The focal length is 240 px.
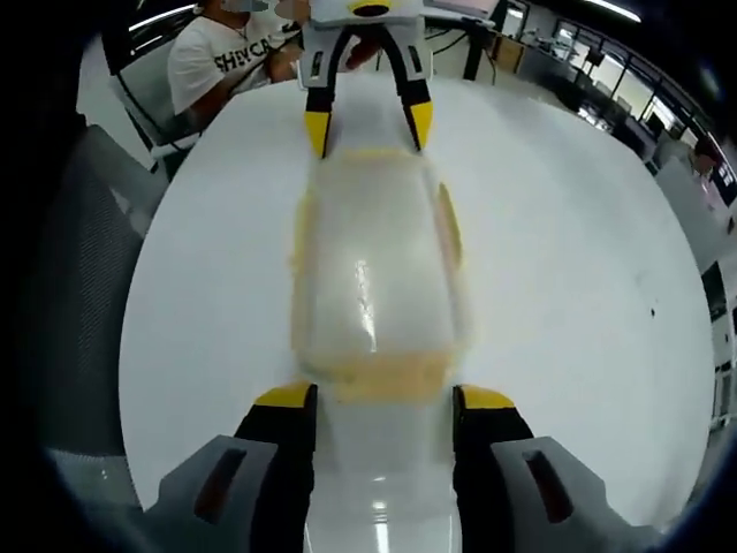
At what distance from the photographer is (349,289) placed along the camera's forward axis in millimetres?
155

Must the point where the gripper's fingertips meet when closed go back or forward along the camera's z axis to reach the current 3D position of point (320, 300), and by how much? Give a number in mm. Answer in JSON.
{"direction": "forward", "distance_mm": 24}

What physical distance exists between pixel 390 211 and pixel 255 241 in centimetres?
10.9

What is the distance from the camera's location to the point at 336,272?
160 millimetres

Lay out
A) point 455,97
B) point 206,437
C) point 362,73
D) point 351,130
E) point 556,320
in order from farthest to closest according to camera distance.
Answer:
point 362,73, point 455,97, point 351,130, point 556,320, point 206,437

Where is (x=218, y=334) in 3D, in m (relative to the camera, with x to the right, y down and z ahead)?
(-0.111, 0.038, 0.141)

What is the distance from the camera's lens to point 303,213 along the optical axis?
0.596ft

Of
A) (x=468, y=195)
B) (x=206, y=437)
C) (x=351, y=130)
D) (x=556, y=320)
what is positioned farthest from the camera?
(x=351, y=130)

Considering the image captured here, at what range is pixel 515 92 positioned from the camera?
0.35m

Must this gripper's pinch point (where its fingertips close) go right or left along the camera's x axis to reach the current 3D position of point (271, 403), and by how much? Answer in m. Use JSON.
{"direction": "left", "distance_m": 0.055}

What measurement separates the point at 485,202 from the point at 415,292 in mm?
110

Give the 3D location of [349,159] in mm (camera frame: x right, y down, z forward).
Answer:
(-26, -114, 210)

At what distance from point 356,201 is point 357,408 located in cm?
15.0

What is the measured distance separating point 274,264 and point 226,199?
3.97 inches

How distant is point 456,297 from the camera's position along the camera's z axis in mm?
154

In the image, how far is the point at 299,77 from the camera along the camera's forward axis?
0.14m

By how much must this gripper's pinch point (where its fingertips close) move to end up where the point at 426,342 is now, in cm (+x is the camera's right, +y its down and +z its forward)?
(1.8, -1.8, 1.4)

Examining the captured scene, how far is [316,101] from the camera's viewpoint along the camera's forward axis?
0.16 m

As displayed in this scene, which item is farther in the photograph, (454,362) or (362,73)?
(362,73)

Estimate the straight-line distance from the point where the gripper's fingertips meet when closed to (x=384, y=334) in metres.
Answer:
0.03

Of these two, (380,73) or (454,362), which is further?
(380,73)

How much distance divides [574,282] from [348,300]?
19.0 cm

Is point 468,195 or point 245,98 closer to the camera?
point 468,195

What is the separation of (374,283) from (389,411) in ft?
0.26

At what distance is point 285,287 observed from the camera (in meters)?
0.16

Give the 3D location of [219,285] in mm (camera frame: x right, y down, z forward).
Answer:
(-119, 4, 156)

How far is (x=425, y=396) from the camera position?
129 millimetres
